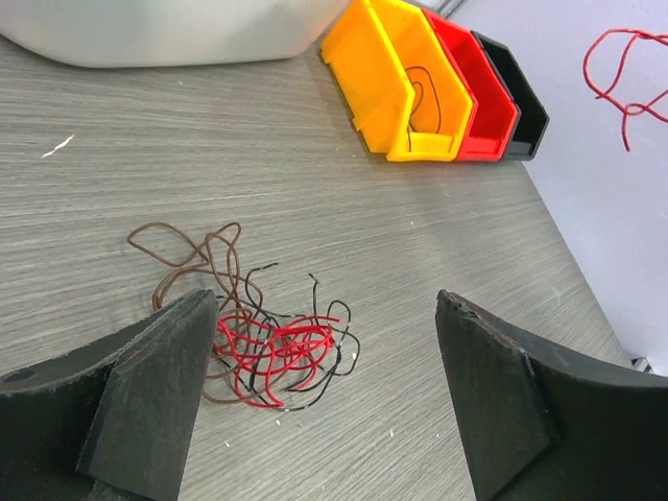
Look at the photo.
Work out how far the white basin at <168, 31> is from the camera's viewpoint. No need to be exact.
around 0.26 metres

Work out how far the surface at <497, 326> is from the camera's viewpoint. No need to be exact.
around 0.11 metres

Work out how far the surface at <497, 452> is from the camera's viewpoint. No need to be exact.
around 0.10 metres

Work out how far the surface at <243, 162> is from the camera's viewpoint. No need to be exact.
around 0.32 metres

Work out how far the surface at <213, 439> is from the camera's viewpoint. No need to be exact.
around 0.23 metres

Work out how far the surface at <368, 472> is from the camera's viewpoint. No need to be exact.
around 0.27 metres

